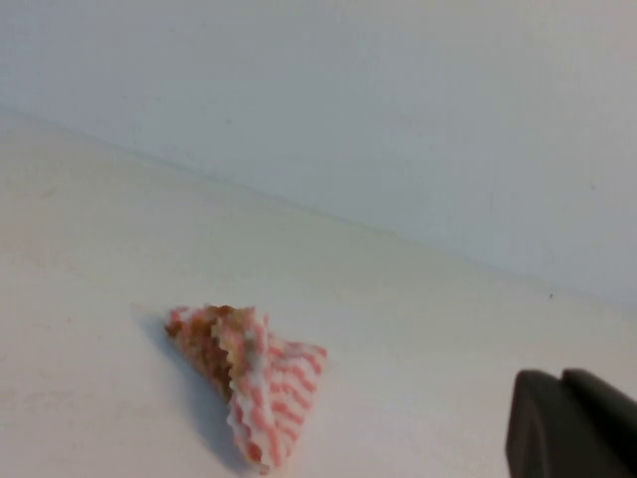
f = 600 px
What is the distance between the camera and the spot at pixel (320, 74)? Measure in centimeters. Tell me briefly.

Roughly 55.9 centimeters from the viewpoint.

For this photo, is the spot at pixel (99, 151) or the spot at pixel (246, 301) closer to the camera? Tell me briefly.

The spot at pixel (246, 301).

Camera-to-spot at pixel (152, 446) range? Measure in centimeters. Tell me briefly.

About 32.5 centimeters.

